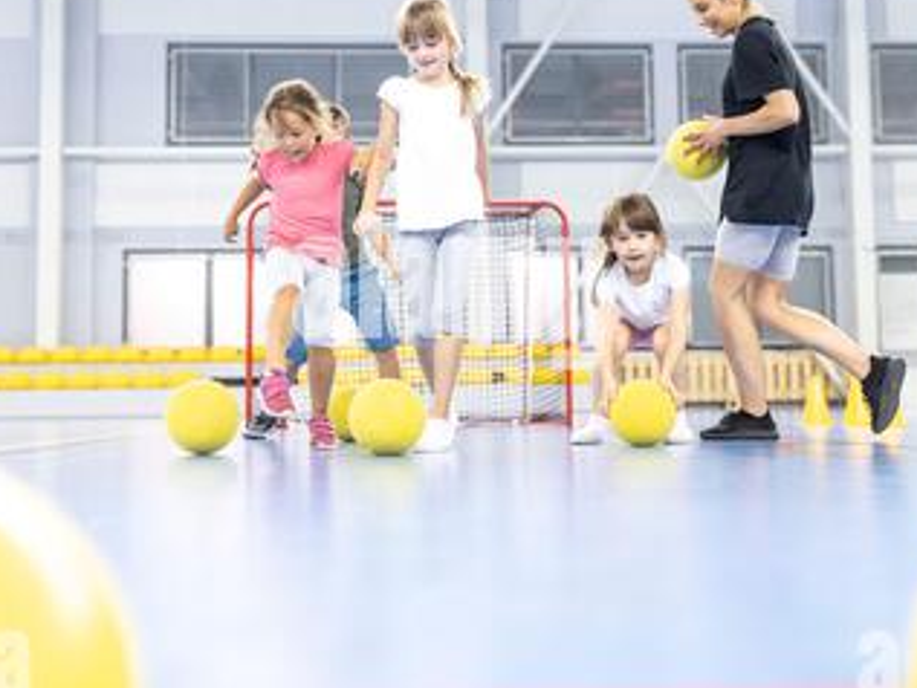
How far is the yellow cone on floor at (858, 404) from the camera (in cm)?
556.6
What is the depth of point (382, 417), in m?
2.848
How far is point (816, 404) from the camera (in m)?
5.773
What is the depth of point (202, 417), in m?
3.090
